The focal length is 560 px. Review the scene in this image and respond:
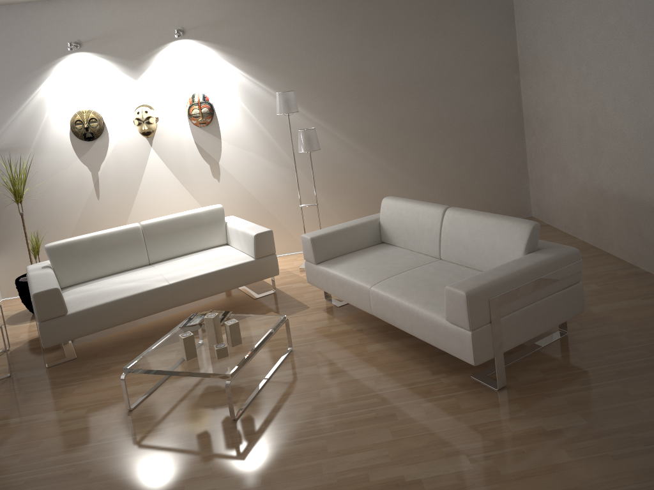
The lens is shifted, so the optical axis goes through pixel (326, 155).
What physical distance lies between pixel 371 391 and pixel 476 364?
0.61 meters

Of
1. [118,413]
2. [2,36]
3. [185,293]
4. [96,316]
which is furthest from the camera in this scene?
[2,36]

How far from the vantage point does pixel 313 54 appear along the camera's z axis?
5.56 m

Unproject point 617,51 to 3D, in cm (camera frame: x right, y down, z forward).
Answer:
(215, -77, 414)

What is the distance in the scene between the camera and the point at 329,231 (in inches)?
167

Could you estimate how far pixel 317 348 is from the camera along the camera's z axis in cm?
364

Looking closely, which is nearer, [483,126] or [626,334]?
[626,334]

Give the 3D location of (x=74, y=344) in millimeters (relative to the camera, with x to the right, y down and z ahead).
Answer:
(-1899, 1424, 4204)

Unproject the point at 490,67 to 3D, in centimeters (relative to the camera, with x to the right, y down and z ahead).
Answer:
(169, -90, 576)

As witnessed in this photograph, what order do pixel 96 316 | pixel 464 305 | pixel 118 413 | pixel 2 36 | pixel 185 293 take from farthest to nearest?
pixel 2 36, pixel 185 293, pixel 96 316, pixel 118 413, pixel 464 305

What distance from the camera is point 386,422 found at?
9.07ft

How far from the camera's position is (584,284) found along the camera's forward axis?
161 inches

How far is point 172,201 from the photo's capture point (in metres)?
5.59

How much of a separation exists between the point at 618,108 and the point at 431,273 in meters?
2.00

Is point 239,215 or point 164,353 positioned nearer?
point 164,353

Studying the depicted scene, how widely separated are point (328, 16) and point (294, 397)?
366cm

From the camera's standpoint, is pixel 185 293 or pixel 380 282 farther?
pixel 185 293

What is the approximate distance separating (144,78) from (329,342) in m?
3.18

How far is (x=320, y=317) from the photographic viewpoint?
4112 millimetres

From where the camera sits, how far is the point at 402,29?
5.62m

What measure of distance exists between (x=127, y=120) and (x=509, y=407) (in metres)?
4.23

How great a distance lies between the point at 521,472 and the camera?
90.9 inches

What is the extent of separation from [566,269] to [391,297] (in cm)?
101
